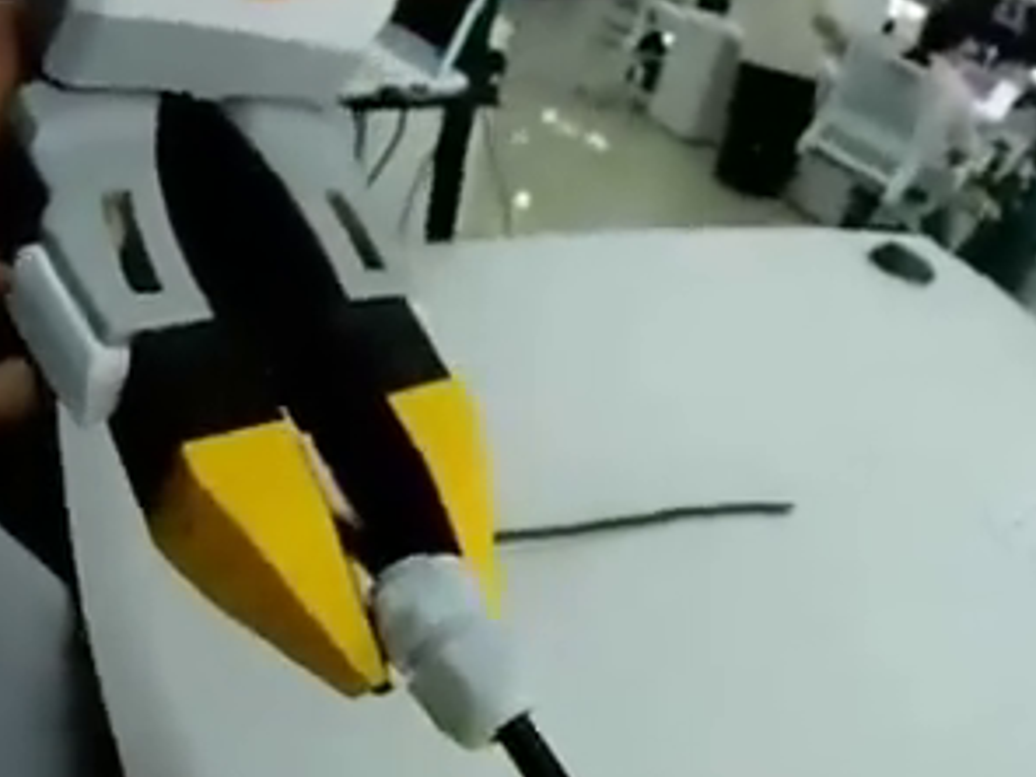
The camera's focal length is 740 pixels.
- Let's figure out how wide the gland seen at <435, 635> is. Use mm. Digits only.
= 20
